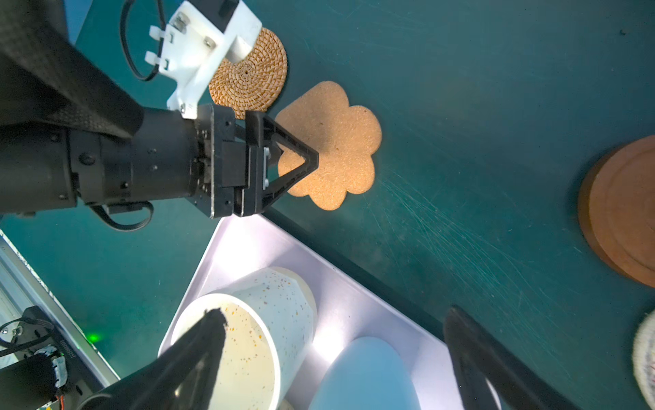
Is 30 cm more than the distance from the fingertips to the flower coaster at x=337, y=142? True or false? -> true
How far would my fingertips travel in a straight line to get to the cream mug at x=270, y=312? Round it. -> 9 cm
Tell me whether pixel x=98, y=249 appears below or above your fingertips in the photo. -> above
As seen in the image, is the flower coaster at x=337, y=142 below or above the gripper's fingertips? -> above
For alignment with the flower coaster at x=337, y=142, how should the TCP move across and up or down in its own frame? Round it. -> right: 1 cm; up: 2 cm
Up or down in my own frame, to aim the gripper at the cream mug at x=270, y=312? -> down
